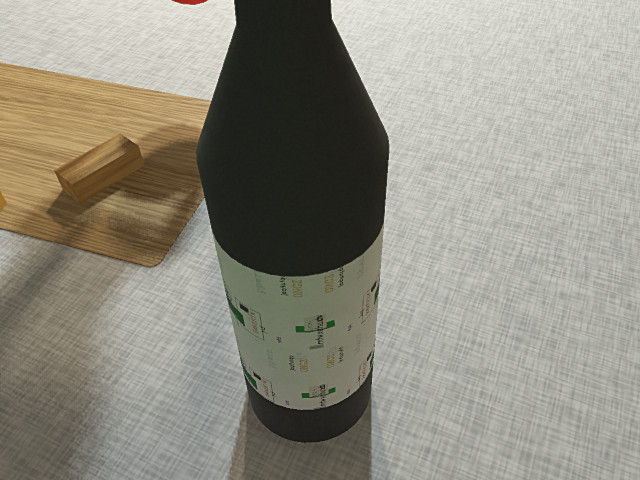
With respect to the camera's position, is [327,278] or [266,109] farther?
[327,278]

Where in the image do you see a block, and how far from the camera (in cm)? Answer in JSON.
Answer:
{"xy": [99, 168], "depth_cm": 48.7}

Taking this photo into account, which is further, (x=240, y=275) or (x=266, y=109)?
(x=240, y=275)

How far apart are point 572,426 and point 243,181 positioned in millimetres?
257

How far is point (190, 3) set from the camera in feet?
1.697

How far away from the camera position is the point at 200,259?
0.448m

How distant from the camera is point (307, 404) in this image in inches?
12.47

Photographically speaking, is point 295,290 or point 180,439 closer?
point 295,290

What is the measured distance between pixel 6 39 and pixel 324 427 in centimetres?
58.9

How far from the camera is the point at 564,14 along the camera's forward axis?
68.7 cm

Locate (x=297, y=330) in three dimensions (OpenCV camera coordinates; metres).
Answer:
(-0.010, 0.040, 0.268)

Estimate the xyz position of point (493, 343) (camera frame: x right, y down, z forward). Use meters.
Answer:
(0.112, 0.067, 0.393)

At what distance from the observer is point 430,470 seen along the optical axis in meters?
0.338

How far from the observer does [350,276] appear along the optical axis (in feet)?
0.824

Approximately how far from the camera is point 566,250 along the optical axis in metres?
0.446

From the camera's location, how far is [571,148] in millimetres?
525

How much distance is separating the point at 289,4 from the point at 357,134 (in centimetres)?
5.1

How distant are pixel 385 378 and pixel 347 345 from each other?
100mm
